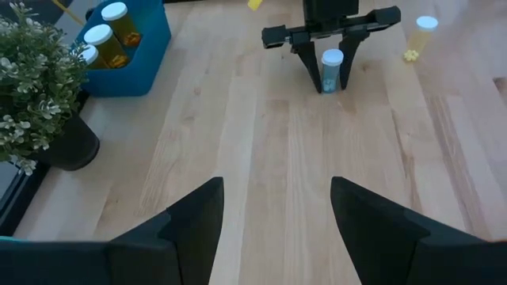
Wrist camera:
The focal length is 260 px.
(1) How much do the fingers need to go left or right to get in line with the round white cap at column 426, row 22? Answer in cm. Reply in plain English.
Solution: The left-right offset of the round white cap at column 426, row 22 with respect to the end effector is 21.8 cm to the right.
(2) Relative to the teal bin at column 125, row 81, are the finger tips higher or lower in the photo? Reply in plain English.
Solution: The finger tips are lower in the photo.
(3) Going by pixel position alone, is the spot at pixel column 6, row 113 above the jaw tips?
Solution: Yes.
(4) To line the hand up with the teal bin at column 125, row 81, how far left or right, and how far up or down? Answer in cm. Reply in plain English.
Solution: The sideways and vertical offset from the gripper's axis to the teal bin is 21.1 cm to the left and 1.3 cm up.
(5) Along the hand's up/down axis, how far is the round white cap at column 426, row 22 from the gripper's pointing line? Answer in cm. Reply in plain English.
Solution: In the end effector frame, the vertical misalignment between the approach axis and the round white cap at column 426, row 22 is 9.4 cm up.
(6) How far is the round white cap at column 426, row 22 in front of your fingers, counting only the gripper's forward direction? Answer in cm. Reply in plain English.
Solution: The remaining forward travel before the fingers are even with the round white cap at column 426, row 22 is 28.1 cm.
